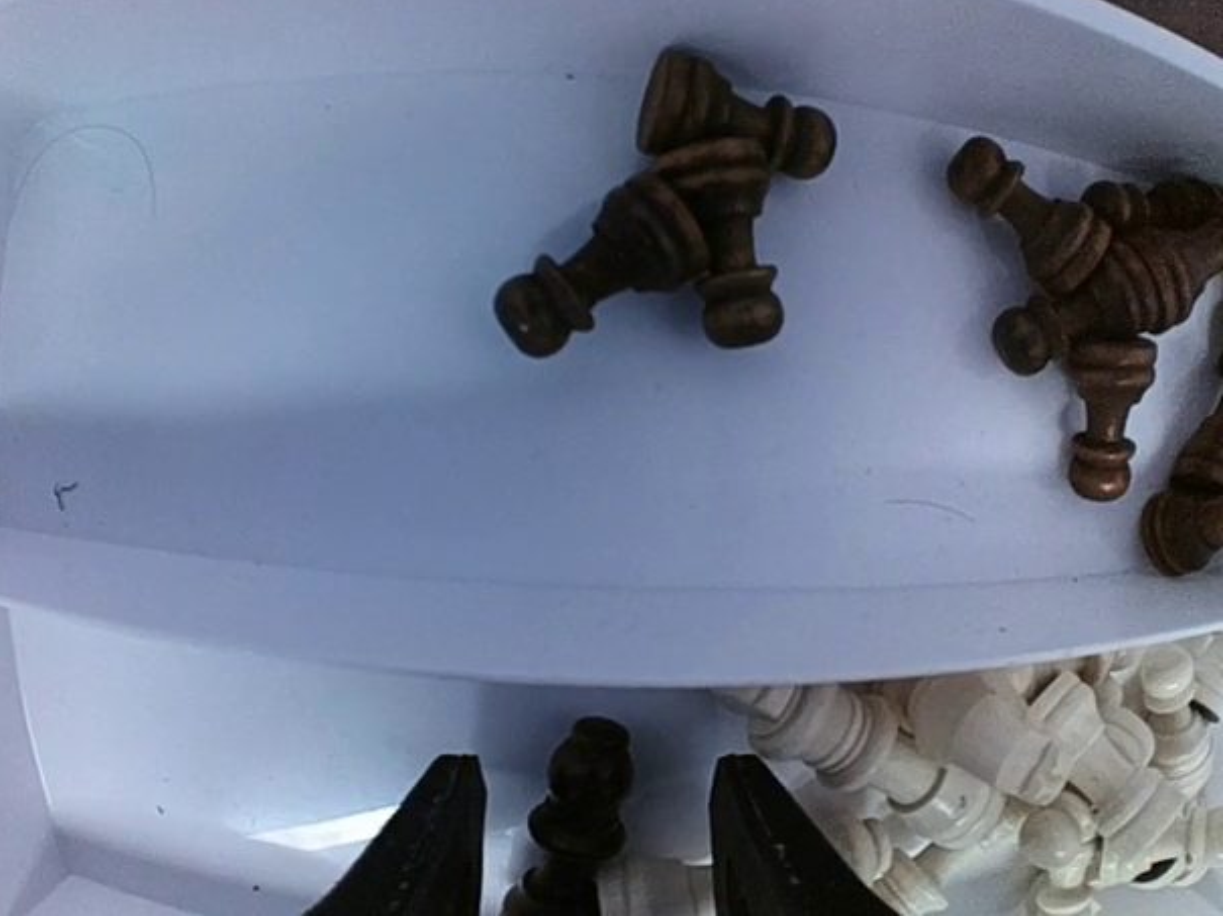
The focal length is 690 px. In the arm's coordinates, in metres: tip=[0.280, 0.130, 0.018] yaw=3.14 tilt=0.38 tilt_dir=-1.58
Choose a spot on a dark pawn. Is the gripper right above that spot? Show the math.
Dark pawn: pixel (579, 830)
Where the gripper would land: (597, 792)
Error right in the image ~ -0.003 m
Error up in the image ~ -0.006 m
Image right, in the arm's axes = (cos(yaw), sin(yaw)) = (cos(3.14), sin(3.14)) = (-1.000, 0.002)
Image up, in the arm's axes = (-sin(yaw), cos(yaw)) = (-0.002, -1.000)
Move = error right * image right + error up * image up = -0.003 * (-1.000, 0.002) + (-0.006) * (-0.002, -1.000) = (0.003, 0.006) m
New position = tip + move = (0.280, 0.130) + (0.003, 0.006) = (0.283, 0.136) m
Length of the move = sqrt(0.003**2 + 0.006**2) = 0.007 m
Lined up (within 0.02 m)? 0.007 < 0.02, so yes
